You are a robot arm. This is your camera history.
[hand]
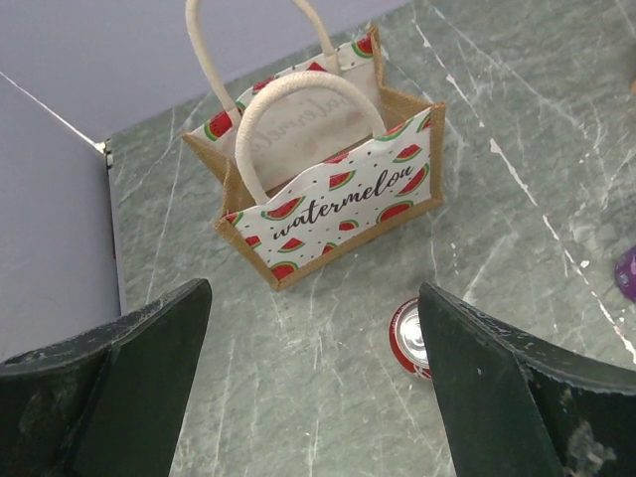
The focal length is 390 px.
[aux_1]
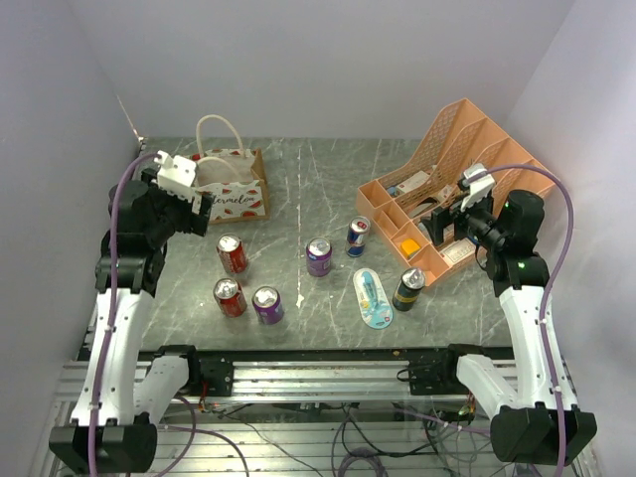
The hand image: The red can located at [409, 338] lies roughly seventeen centimetres from the fingertips.
